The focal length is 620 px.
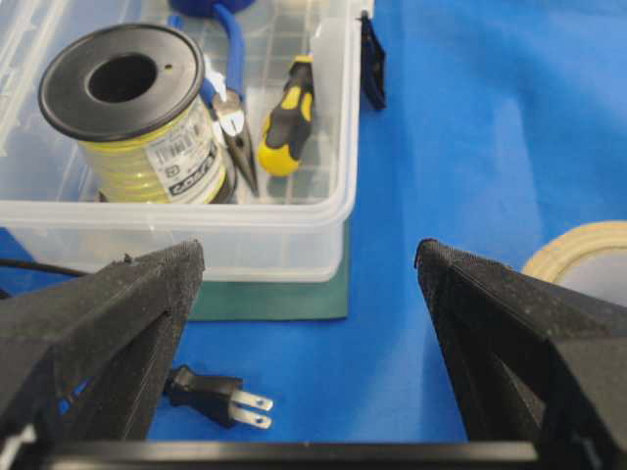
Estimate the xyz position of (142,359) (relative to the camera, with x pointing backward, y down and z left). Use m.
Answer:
(-0.135, 0.028, 0.035)

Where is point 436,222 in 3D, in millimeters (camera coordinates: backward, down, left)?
(-365, -5, -79)

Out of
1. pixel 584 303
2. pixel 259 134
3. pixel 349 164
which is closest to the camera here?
pixel 584 303

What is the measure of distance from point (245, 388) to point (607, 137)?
10.68 inches

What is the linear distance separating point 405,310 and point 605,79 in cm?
22.3

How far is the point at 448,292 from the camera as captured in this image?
138 millimetres

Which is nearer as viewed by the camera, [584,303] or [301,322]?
[584,303]

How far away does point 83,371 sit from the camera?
0.326 feet

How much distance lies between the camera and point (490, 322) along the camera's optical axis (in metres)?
0.113

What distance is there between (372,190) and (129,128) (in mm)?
153

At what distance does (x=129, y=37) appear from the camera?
326 millimetres

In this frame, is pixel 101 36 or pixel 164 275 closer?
pixel 164 275

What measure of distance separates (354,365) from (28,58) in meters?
0.248

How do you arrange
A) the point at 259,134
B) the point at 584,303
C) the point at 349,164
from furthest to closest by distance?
1. the point at 259,134
2. the point at 349,164
3. the point at 584,303

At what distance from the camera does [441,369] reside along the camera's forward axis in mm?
317

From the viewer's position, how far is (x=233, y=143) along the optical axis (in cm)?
38.8

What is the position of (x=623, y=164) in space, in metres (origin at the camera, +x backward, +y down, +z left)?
(-0.379, -0.040, -0.196)

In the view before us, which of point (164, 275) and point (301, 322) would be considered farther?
point (301, 322)

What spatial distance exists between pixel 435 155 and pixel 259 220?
158 mm

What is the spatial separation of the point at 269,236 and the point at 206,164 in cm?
7.2

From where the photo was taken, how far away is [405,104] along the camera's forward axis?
41.6cm

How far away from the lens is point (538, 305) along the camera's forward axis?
0.108m

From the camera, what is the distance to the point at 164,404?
31.4 cm
